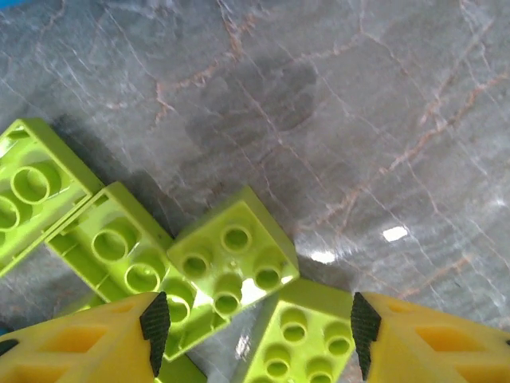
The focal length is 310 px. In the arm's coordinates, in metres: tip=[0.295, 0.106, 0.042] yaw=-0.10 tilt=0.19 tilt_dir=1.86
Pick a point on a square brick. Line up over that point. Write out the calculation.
Square brick: at (232, 259)
Spot straight below the gripper: (261, 285)
Offset right in the picture: about -0.010 m
Offset up in the picture: about 0.008 m
Picture right, in the arm's axes = (cos(yaw), sin(yaw)) = (cos(-0.10), sin(-0.10)) = (0.995, -0.100)
Picture up, in the arm's axes = (-sin(yaw), cos(yaw)) = (0.100, 0.995)
Move = offset right * picture right + offset up * picture up = -0.010 * (0.995, -0.100) + 0.008 * (0.100, 0.995) = (-0.009, 0.009) m
New position = tip + move = (0.295, 0.106) + (-0.009, 0.009) = (0.286, 0.115) m
Distance to move = sqrt((-0.009)^2 + 0.009^2) = 0.013 m
Lined up before the move (within 0.02 m)? 0.013 < 0.02, so yes
